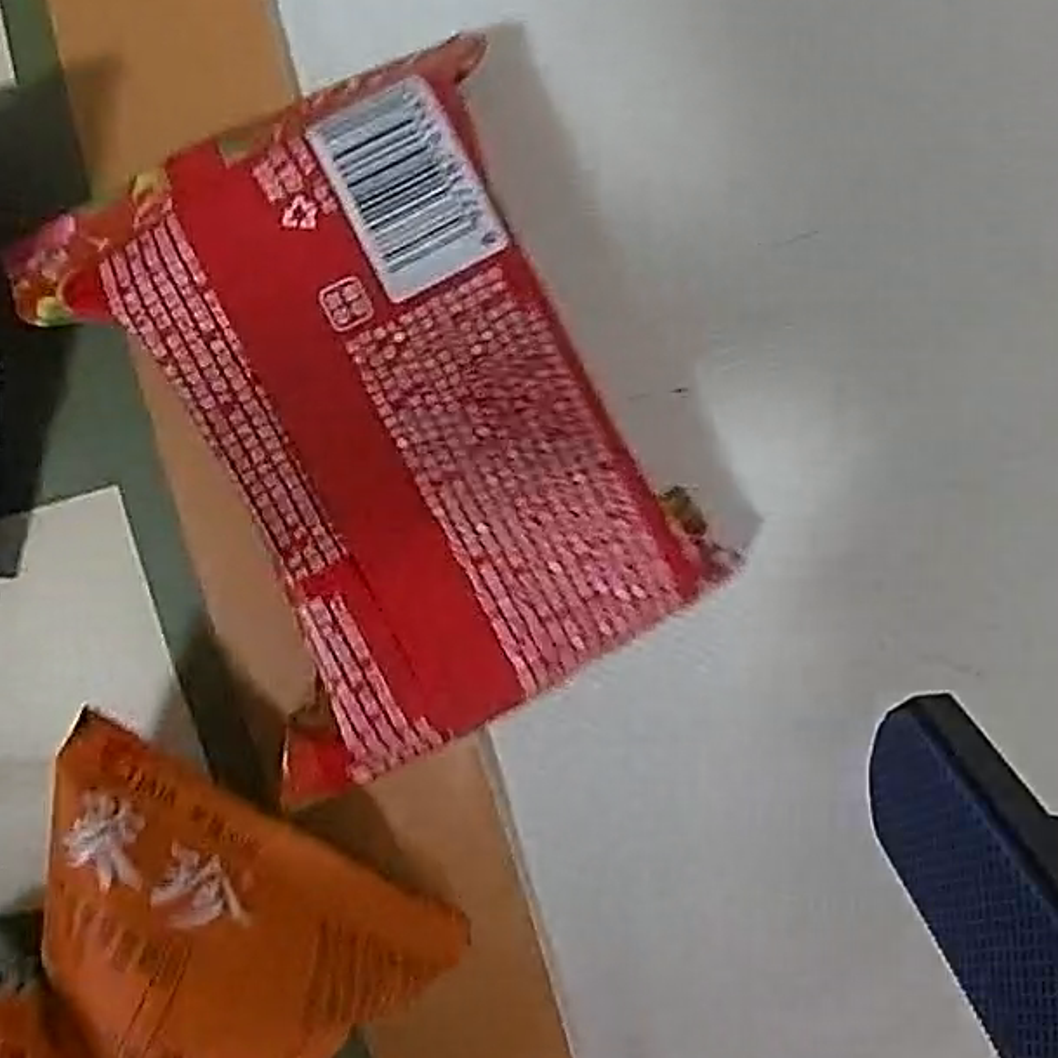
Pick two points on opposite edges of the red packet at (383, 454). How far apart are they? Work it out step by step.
Actual size ≈ 11.3 cm
Edge pixels: (233, 137), (505, 711)
Size in pixels = sqrt((505 - 233)^2 + (711 - 137)^2) = 635 px
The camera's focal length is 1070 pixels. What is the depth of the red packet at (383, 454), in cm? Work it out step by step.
Depth = focal length * actual size / size in pixels = 1070 * 11.3 / 635 = 19.0 cm
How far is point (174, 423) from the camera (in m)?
0.19
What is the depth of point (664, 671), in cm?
18.8
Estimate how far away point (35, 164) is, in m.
0.19
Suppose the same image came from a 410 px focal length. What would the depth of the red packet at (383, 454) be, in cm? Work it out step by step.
Depth = focal length * actual size / size in pixels = 410 * 11.3 / 635 = 7.3 cm
